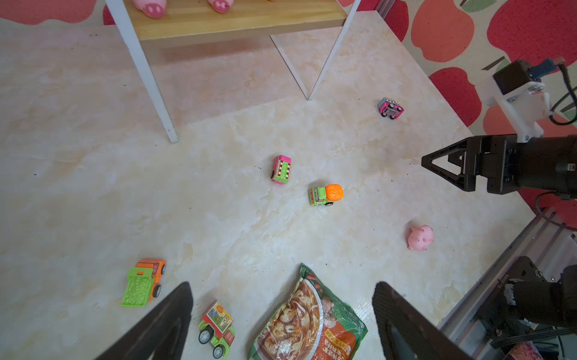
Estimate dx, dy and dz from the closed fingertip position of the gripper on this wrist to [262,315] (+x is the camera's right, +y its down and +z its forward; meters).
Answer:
(-0.029, 0.127, 0.181)

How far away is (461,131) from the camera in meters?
0.542

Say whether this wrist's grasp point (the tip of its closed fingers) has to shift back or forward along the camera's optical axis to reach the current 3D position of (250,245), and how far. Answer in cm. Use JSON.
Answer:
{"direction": "forward", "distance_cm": 21.1}

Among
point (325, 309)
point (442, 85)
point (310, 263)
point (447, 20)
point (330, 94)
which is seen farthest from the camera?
point (442, 85)

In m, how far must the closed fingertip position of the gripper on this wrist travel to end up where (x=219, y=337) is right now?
0.200

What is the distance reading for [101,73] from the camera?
0.347 meters

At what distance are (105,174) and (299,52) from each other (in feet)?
1.497

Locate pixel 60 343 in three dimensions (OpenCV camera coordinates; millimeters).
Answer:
(-243, 170, 219)

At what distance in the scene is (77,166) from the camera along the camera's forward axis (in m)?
0.286

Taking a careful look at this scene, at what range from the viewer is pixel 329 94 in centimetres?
46.7

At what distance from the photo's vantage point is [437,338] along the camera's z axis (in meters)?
0.062

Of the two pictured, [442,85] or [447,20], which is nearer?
[447,20]

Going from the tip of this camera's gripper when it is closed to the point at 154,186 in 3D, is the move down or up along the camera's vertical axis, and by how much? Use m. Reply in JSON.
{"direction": "up", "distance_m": 0.036}

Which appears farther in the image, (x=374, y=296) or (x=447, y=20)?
(x=447, y=20)

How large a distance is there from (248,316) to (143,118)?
33.1 cm

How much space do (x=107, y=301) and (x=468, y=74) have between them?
0.899 metres

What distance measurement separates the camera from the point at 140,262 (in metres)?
0.245

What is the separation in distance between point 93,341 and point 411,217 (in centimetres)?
50.4

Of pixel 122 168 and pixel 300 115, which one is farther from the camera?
pixel 300 115

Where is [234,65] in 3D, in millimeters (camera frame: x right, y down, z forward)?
(-106, -218, 428)

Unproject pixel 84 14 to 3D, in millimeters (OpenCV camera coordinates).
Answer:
(-367, -278, 371)

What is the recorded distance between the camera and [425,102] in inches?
21.61

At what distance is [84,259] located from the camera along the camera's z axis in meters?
0.250

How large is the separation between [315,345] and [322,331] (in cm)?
1.8

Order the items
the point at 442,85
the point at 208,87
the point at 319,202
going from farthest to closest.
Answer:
the point at 442,85
the point at 208,87
the point at 319,202

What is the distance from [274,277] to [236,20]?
31.9 cm

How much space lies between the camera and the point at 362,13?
2.098ft
